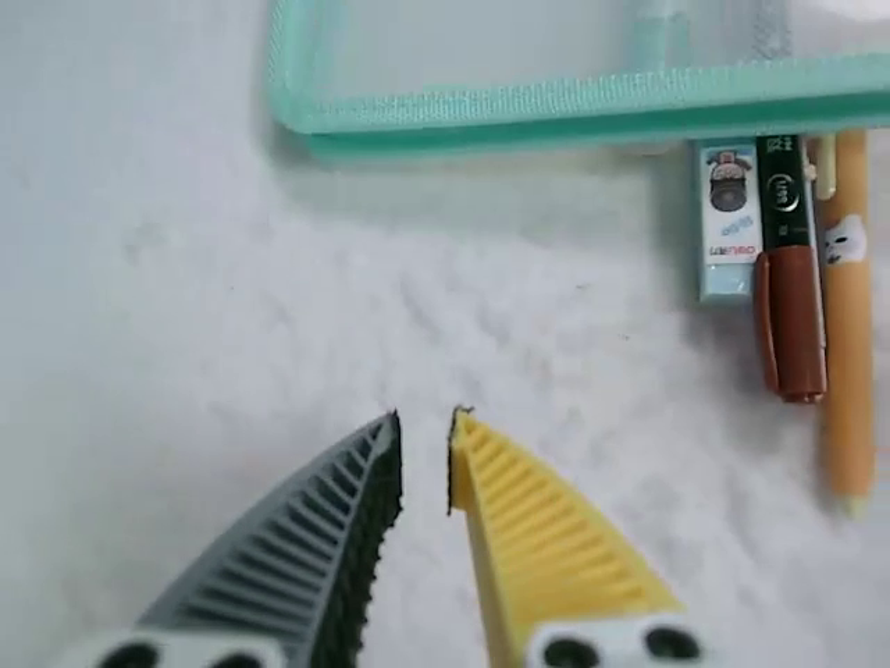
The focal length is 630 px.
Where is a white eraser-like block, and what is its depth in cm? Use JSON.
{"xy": [726, 221], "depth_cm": 17.7}
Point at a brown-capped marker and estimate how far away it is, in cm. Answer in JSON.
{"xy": [789, 305], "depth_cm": 16.4}
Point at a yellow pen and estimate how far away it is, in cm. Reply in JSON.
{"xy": [848, 347], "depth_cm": 17.2}
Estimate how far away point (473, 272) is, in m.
0.20
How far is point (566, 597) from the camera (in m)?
0.09
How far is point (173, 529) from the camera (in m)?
0.20
